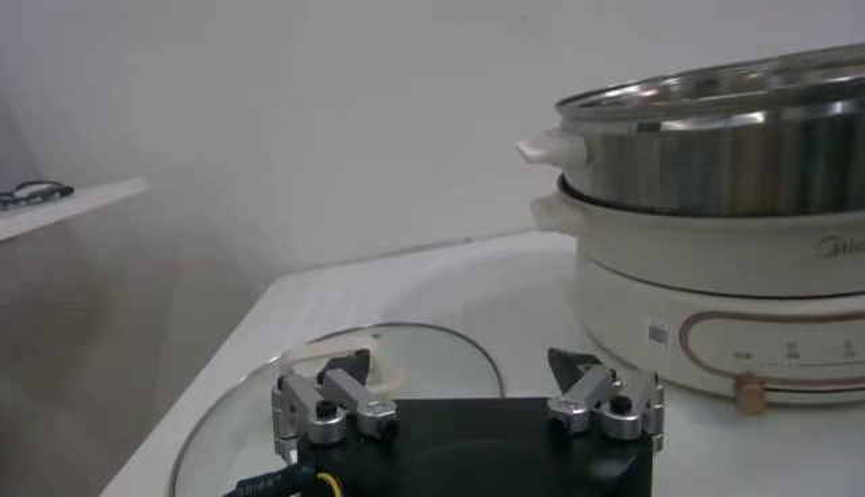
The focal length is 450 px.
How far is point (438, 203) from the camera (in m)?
0.73
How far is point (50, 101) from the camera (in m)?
0.66
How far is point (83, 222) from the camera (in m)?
0.73
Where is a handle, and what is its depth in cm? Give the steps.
Pixel: (557, 149)
Edge pixels: (518, 149), (587, 149)
Apparent span = 587 - 518 = 69 px
Physical span ≈ 5.5 cm
Depth = focal length × physical span / apparent span = 450 × 5.5 / 69 = 35.9 cm
